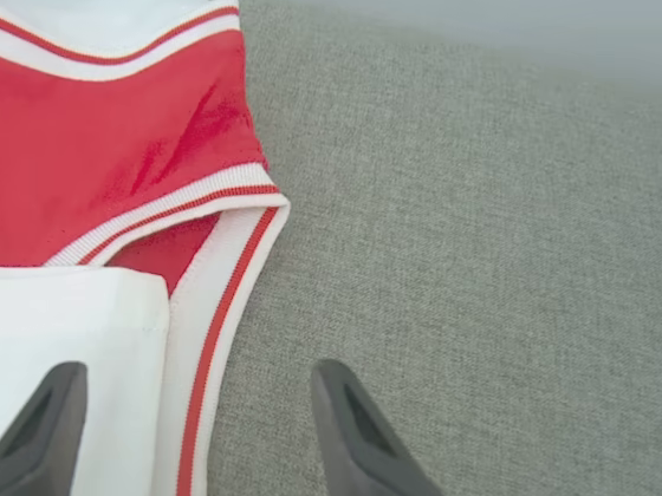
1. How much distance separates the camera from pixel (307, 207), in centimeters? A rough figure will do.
20
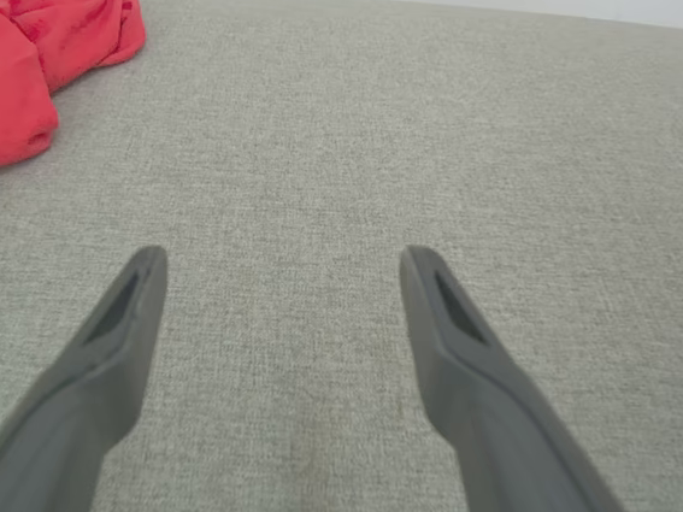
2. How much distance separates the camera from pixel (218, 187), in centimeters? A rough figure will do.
23
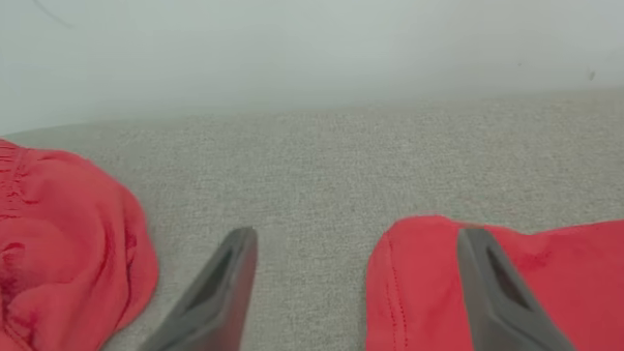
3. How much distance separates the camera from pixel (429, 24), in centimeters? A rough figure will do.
49
